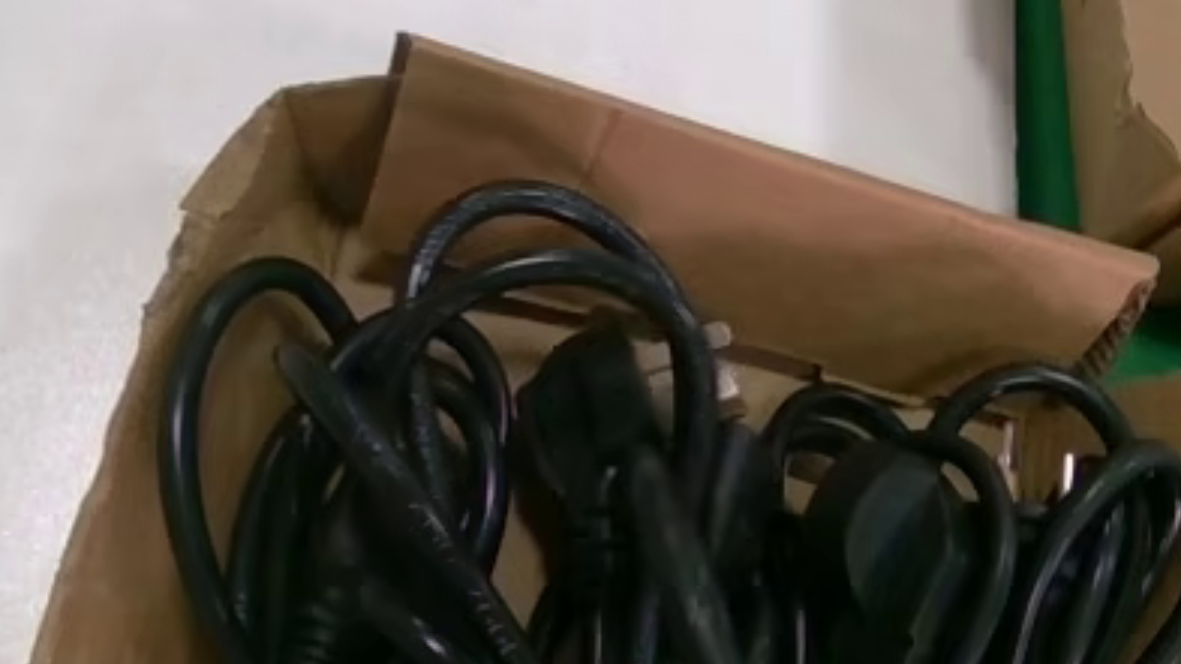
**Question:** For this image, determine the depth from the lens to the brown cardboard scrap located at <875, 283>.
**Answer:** It's about 26.6 centimetres away.

